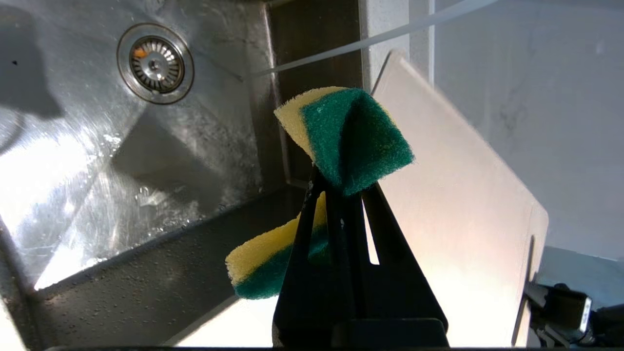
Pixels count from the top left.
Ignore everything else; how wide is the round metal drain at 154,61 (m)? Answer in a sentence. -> The span of the round metal drain at 154,61 from edge to edge is 0.111 metres.
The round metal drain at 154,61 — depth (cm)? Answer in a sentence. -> In camera coordinates, the round metal drain at 154,61 has a depth of 48.2 centimetres.
